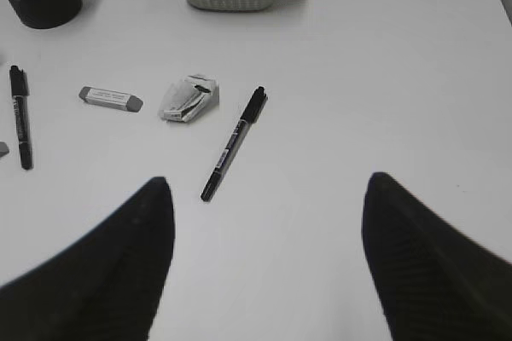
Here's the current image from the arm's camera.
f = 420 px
the grey rectangular eraser near <99, 97> left/right of gripper: left
fingertips to the grey rectangular eraser near <99, 97> along approach axis (cm): 32.0
range to the pen near <249, 117> (cm): 43.1
